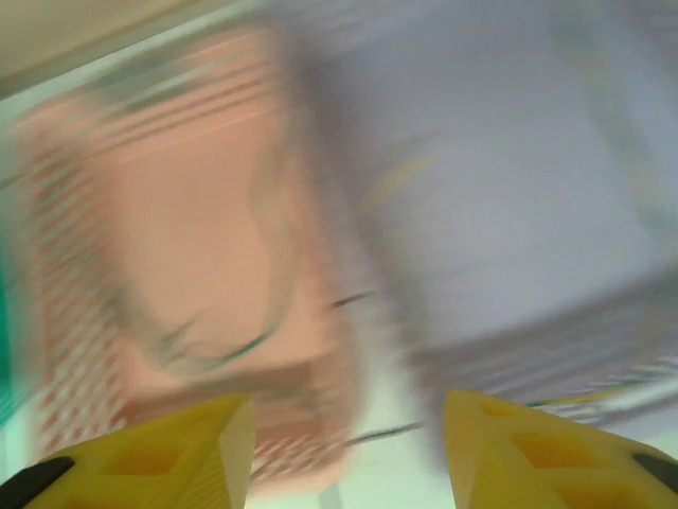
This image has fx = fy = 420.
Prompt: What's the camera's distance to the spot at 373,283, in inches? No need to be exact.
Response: 13 in

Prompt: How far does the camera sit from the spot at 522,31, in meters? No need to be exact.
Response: 0.32 m

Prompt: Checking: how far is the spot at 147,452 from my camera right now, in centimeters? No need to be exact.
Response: 7 cm

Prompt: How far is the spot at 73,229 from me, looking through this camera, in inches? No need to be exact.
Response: 13 in

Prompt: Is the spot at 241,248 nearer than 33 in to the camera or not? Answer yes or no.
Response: yes

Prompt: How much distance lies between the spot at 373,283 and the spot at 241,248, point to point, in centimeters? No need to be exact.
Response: 11 cm

